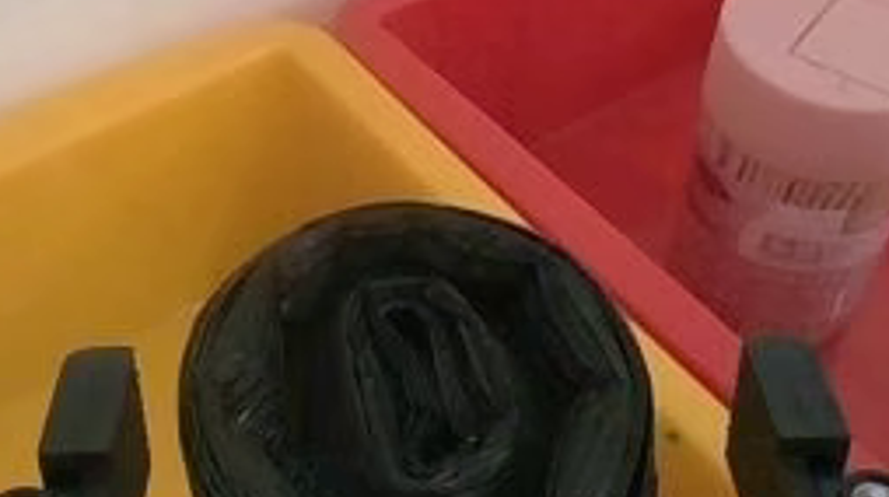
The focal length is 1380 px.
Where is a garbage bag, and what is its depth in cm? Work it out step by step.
Position in the image: (414, 390)
Edge pixels: (188, 466), (652, 425)
Apparent size = sqrt((652 - 188)**2 + (466 - 425)**2) = 466 px
Real size ~ 4.7 cm
Distance from the camera = focal length * real size / apparent size = 1380 * 4.7 / 466 = 13.9 cm
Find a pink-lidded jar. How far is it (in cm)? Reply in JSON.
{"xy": [834, 64], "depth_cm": 28.2}
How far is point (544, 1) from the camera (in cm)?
34.4
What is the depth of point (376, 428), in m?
0.135
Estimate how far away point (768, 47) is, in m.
0.286
